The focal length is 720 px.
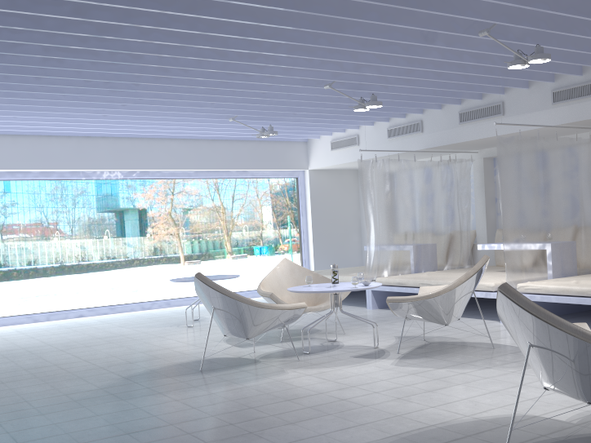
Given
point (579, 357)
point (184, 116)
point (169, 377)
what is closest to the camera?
point (579, 357)

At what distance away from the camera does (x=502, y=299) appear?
3.19m

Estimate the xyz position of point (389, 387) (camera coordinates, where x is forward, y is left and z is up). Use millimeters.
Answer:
(4589, -606, -1065)

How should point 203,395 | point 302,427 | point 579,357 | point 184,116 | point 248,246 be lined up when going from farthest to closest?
1. point 248,246
2. point 184,116
3. point 203,395
4. point 302,427
5. point 579,357

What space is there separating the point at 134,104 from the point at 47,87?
103cm

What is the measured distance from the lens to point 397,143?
9891mm

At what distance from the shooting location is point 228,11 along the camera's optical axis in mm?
4875

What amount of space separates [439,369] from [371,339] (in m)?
1.56

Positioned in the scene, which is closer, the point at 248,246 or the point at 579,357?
the point at 579,357

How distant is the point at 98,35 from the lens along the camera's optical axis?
5129 millimetres

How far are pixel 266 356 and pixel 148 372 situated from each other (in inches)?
38.7

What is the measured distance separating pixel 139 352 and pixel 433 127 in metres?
4.77

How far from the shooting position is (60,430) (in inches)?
160

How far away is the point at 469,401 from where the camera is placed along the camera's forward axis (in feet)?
13.4

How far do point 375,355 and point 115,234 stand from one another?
7.22 metres

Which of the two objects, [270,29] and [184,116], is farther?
[184,116]

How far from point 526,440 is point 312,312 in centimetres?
374

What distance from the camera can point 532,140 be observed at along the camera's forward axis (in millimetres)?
7328

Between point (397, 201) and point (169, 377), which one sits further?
point (397, 201)

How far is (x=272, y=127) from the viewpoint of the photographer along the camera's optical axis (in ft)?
29.9

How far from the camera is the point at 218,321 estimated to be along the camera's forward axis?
579 cm

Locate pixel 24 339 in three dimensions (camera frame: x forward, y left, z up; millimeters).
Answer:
(8031, 2957, -1299)

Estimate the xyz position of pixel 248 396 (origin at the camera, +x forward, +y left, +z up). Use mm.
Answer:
(4599, 299, -1116)
